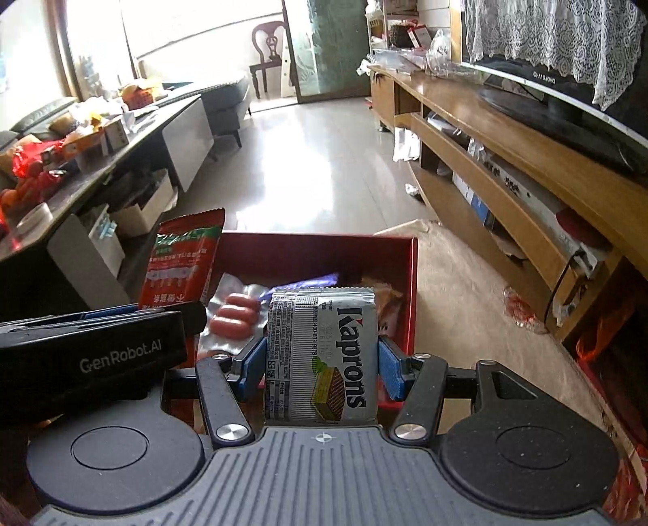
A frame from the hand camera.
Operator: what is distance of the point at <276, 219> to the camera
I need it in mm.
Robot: 962 mm from the camera.
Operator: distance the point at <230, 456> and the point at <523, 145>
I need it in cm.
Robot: Around 51.4 cm, point to point.
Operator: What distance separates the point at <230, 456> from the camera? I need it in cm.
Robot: Maybe 4.8 cm.
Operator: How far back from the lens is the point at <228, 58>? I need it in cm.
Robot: It's about 262.7 cm away.
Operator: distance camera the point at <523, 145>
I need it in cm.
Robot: It's 36.5 cm away.
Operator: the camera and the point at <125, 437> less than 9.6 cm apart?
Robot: Yes
